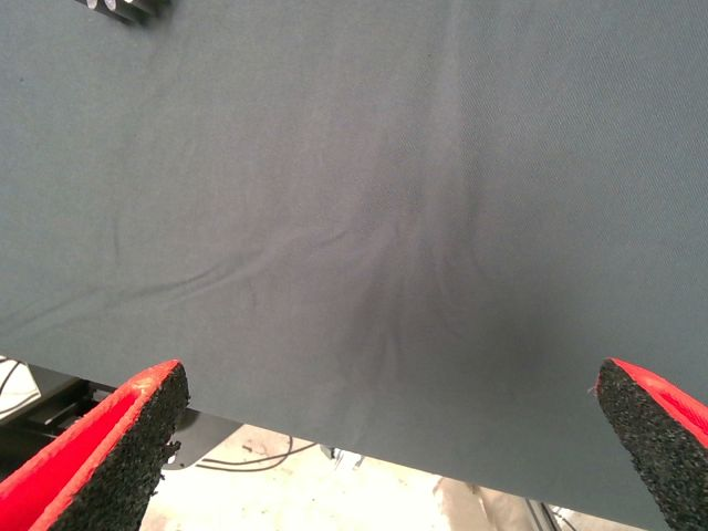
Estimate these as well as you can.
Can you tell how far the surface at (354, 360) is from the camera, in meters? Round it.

0.25 m.

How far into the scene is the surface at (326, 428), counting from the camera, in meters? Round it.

0.27 m.

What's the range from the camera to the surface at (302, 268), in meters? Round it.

0.23 m.

